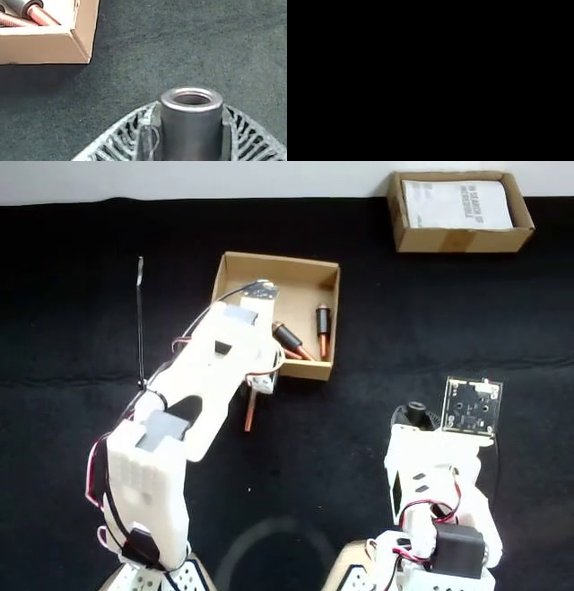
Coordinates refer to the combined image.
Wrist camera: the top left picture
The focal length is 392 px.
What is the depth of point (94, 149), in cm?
10.2
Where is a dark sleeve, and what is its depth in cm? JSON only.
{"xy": [190, 159], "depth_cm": 11.9}
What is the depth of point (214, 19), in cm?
28.5
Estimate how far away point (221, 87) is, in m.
0.26
